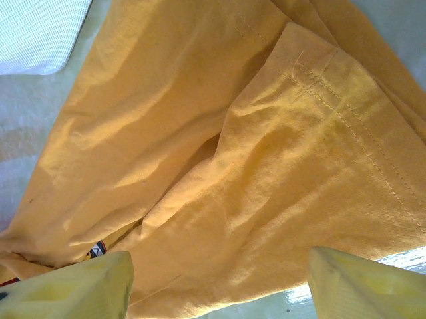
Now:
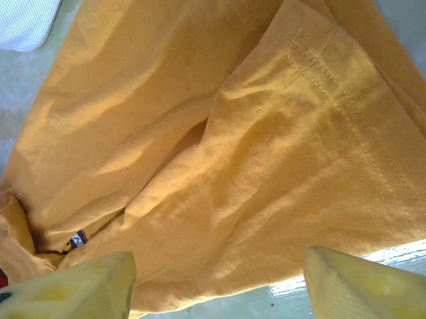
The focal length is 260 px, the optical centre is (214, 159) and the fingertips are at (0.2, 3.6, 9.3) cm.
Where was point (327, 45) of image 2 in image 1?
[328, 65]
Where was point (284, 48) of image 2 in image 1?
[288, 69]
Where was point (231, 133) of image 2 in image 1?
[242, 147]
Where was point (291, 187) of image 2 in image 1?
[301, 195]
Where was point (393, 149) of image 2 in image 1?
[396, 158]
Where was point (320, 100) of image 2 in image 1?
[324, 114]
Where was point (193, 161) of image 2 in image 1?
[207, 173]
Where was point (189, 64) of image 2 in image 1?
[200, 83]
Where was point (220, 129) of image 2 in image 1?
[232, 143]
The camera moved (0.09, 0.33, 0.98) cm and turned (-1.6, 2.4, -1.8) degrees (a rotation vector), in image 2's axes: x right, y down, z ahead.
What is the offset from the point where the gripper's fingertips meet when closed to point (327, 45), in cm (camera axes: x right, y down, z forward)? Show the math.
Same point in image 1: (328, 65)
Lens distortion: small
Without the rotation = (328, 65) rotated by (1.6, -2.4, 1.8) degrees = (319, 62)
Shift in y = 62 - 45 = 17 px
Pixels from centre = 62 - 159 = -97 px
Depth = (focal length * move down - pixels from centre * move ahead) / shift = (260 * 0.33 - (-97) * 0.98) / 17 = (85.8 - (-95.06)) / 17 = 180.86 / 17 = 10.6 cm
Right of the camera = (x - centre x) * depth / focal length = (327 - 214) * 10.6 / 260 = 4.6 cm
Down from the camera = (y - centre y) * depth / focal length = (45 - 159) * 10.6 / 260 = -4.6 cm
From the fingertips = (right, down, depth) - fingertips = (4.6, -4.6, 10.6) - (0.2, 3.6, 9.3) = (4.4, -8.2, 1.3) cm
Between the fingers? no
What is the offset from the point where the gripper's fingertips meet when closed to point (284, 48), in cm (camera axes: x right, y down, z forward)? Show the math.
Same point in image 1: (288, 69)
Lens distortion: small
Without the rotation = (288, 69) rotated by (1.6, -2.4, 1.8) degrees = (280, 64)
Shift in y = 64 - 48 = 16 px
Pixels from centre = 64 - 159 = -95 px
Depth = (focal length * move down - pixels from centre * move ahead) / shift = (260 * 0.33 - (-95) * 0.98) / 16 = (85.8 - (-93.1)) / 16 = 178.9 / 16 = 11.2 cm
Right of the camera = (x - centre x) * depth / focal length = (284 - 214) * 11.2 / 260 = 3.0 cm
Down from the camera = (y - centre y) * depth / focal length = (48 - 159) * 11.2 / 260 = -4.8 cm
From the fingertips = (right, down, depth) - fingertips = (3.0, -4.8, 11.2) - (0.2, 3.6, 9.3) = (2.8, -8.4, 1.9) cm
Between the fingers? no
